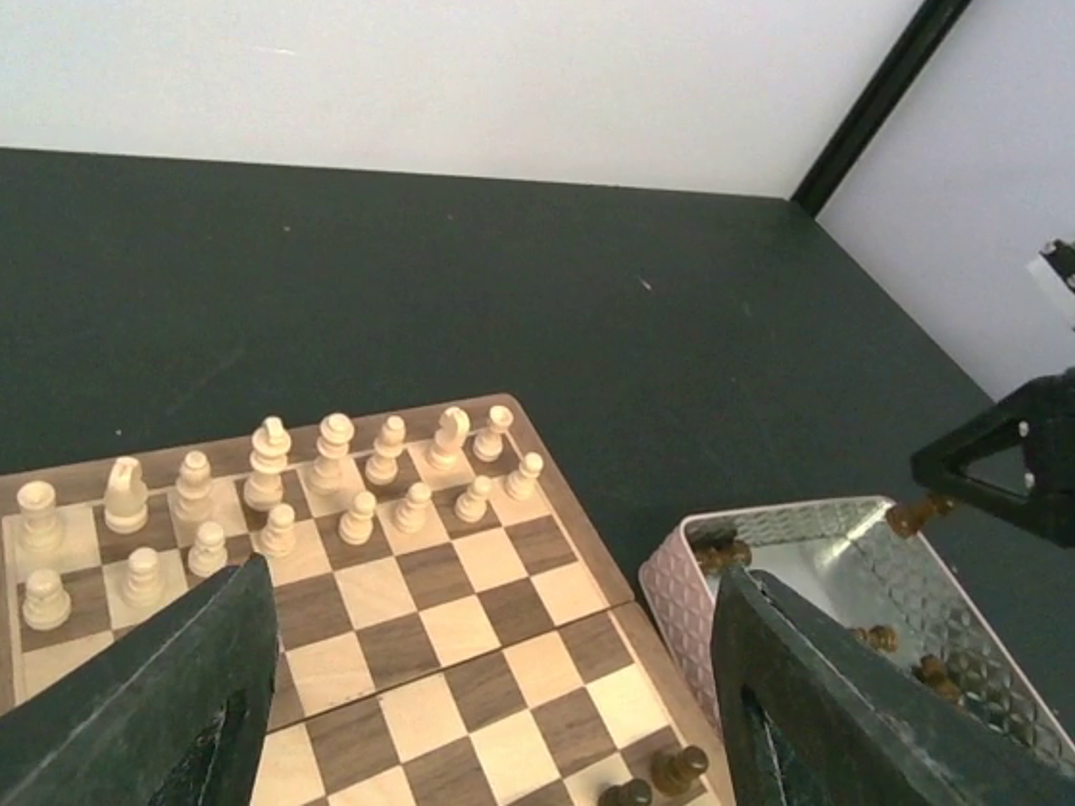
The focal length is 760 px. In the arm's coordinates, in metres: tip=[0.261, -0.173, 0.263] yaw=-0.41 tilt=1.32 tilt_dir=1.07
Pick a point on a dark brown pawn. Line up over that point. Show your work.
Dark brown pawn: pixel (675, 772)
Spot straight below the gripper: below the image
Gap right in the image ≈ 0.149 m
Gap up in the image ≈ 0.071 m
Image right, in the arm's axes = (cos(yaw), sin(yaw)) = (cos(-0.41), sin(-0.41)) = (0.917, -0.399)
Image up, in the arm's axes = (-sin(yaw), cos(yaw)) = (0.399, 0.917)
Move = gap right · image right + gap up · image up = 0.149 · (0.917, -0.399) + 0.071 · (0.399, 0.917) = (0.165, 0.006) m
New position = tip + move = (0.261, -0.173) + (0.165, 0.006) = (0.426, -0.167) m
Length of the move = √(0.165² + 0.006²) = 0.165 m
Lined up to begin with (within 0.02 m)? 0.165 ≥ 0.02, so no
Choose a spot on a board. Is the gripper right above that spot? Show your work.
Board: pixel (552, 718)
Spot straight below the gripper: below the image
Gap right in the image ≈ 0.100 m
Gap up in the image ≈ 0.091 m
Image right, in the arm's axes = (cos(yaw), sin(yaw)) = (cos(-0.41), sin(-0.41)) = (0.917, -0.399)
Image up, in the arm's axes = (-sin(yaw), cos(yaw)) = (0.399, 0.917)
Move = gap right · image right + gap up · image up = 0.100 · (0.917, -0.399) + 0.091 · (0.399, 0.917) = (0.128, 0.044) m
New position = tip + move = (0.261, -0.173) + (0.128, 0.044) = (0.389, -0.129) m
Length of the move = √(0.128² + 0.044²) = 0.135 m
Lined up (within 0.02 m)? 0.135 ≥ 0.02, so no
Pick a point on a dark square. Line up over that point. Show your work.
Dark square: pixel (312, 614)
Spot straight below the gripper: below the image
Gap right in the image ≈ -0.011 m
Gap up in the image ≈ 0.120 m
Image right, in the arm's axes = (cos(yaw), sin(yaw)) = (cos(-0.41), sin(-0.41)) = (0.917, -0.399)
Image up, in the arm's axes = (-sin(yaw), cos(yaw)) = (0.399, 0.917)
Move = gap right · image right + gap up · image up = -0.011 · (0.917, -0.399) + 0.120 · (0.399, 0.917) = (0.038, 0.114) m
New position = tip + move = (0.261, -0.173) + (0.038, 0.114) = (0.299, -0.059) m
Length of the move = √(0.038² + 0.114²) = 0.120 m
Lined up to begin with (within 0.02 m)? 0.120 ≥ 0.02, so no
